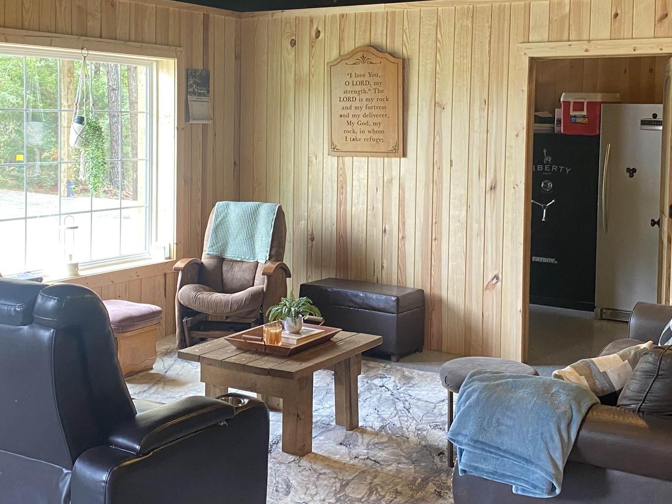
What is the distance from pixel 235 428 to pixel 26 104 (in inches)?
117

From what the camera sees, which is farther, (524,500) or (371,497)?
(371,497)

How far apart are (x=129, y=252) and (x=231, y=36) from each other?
5.70 feet

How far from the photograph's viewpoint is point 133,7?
18.3 feet

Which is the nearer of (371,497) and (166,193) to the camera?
(371,497)

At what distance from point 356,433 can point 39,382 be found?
2.19 meters

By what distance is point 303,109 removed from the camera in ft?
20.8

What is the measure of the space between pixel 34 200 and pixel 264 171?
6.01ft

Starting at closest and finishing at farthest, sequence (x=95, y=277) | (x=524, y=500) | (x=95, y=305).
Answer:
(x=95, y=305), (x=524, y=500), (x=95, y=277)

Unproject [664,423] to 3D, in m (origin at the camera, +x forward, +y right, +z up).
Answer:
(2.84, 1.00, -0.52)

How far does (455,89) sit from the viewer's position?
5.71m

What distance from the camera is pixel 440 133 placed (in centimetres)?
581

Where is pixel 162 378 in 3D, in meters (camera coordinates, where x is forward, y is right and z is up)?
(5.20, -0.99, -0.71)

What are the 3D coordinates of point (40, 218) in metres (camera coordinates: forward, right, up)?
(5.33, -1.75, 0.20)

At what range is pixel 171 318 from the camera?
6209 mm

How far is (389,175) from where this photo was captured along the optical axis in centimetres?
604

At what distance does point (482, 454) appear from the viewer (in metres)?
3.04

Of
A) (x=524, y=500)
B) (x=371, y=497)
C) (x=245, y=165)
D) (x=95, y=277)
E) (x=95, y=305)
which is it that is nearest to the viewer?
(x=95, y=305)

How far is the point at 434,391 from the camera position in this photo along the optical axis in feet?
16.6

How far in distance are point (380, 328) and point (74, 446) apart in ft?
10.8

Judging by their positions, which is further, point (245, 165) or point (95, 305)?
point (245, 165)

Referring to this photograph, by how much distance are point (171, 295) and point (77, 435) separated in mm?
3637

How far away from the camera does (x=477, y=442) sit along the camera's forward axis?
305cm
